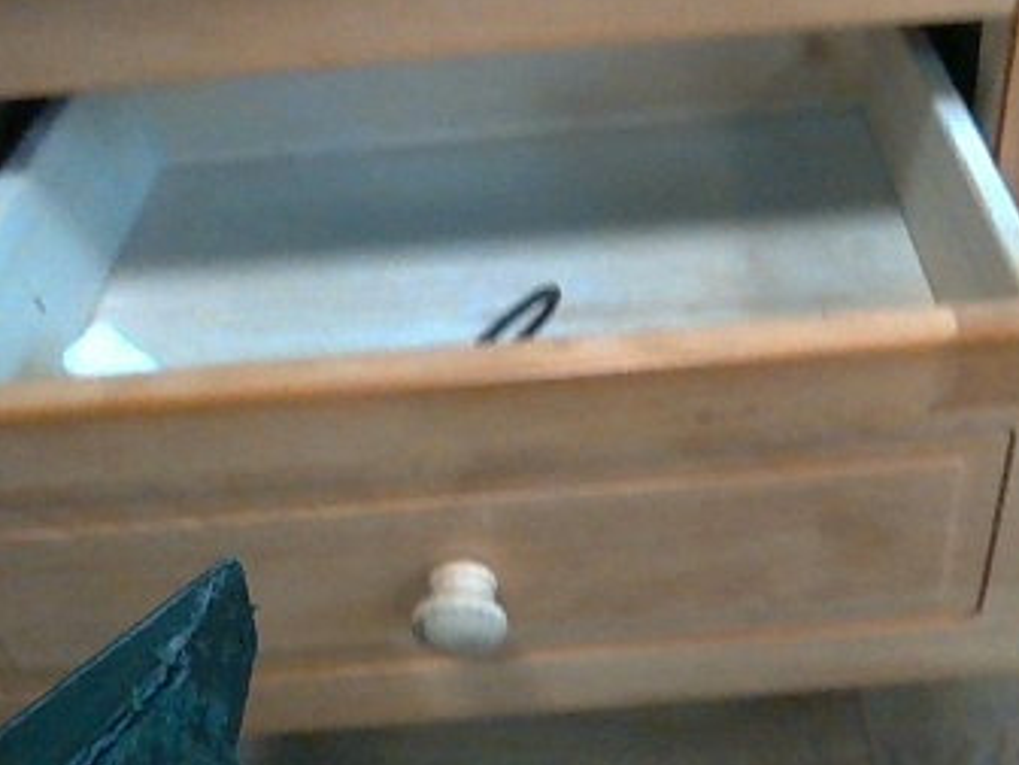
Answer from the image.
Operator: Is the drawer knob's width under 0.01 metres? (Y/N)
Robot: N
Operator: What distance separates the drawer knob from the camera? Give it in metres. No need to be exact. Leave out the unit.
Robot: 0.32
